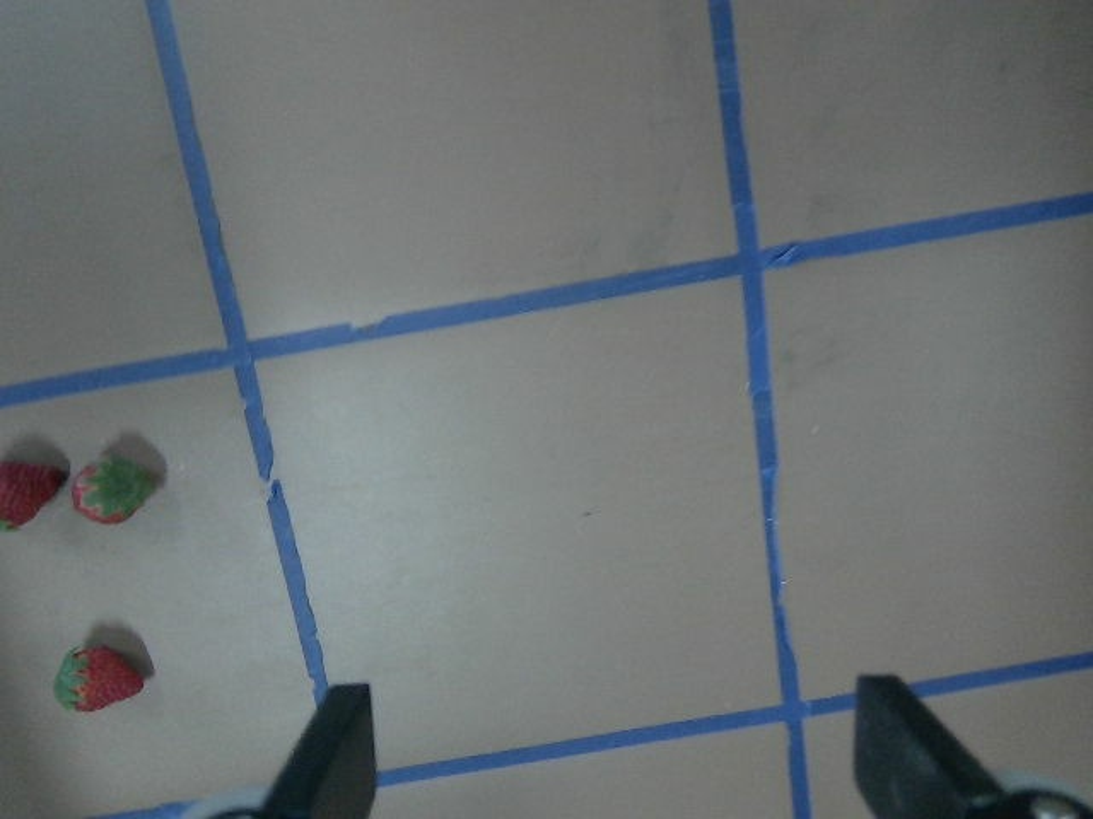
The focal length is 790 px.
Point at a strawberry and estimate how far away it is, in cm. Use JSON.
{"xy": [96, 678], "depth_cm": 38.5}
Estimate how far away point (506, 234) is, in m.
0.368
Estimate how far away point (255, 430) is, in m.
0.385
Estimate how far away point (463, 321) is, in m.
0.376
